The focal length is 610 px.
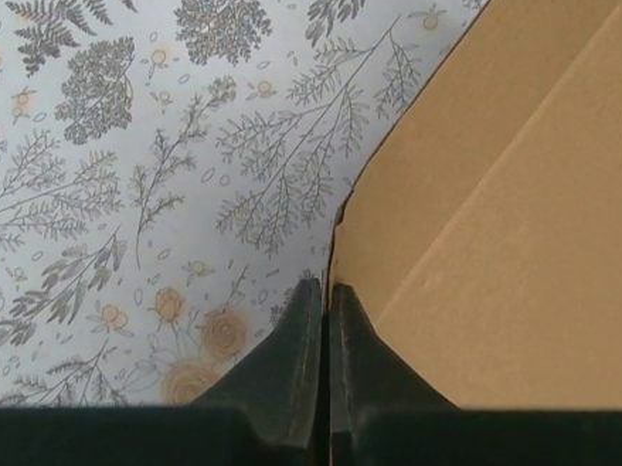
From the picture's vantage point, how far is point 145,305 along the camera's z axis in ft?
1.254

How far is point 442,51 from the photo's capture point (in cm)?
35.7

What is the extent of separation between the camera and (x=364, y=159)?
36.3 cm

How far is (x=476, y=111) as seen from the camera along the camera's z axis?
0.520 feet

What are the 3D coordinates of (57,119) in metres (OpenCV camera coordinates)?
(-0.163, -0.073, 0.396)

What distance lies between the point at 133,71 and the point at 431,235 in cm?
28.2

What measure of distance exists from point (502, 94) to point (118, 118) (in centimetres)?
28.8

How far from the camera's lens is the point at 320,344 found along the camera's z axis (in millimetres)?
105

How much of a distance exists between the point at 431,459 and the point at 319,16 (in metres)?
0.368

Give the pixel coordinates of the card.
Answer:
(585, 196)

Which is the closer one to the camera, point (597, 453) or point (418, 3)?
point (597, 453)

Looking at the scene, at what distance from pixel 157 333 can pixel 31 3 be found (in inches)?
9.13

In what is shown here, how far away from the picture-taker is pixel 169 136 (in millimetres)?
383

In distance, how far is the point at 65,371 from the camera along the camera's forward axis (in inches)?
15.33

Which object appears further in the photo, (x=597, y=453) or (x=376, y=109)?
(x=376, y=109)

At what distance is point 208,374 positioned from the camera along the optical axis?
1.227 feet

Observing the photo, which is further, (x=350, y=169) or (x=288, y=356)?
(x=350, y=169)

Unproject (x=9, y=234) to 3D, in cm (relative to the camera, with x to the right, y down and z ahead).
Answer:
(-19.3, 0.1, 39.9)
